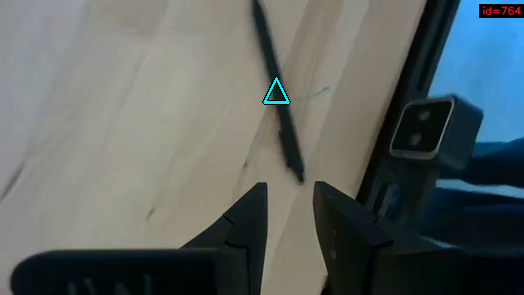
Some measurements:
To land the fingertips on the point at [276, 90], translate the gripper 0.2 cm to the left, 2.9 cm up and 10.6 cm forward.
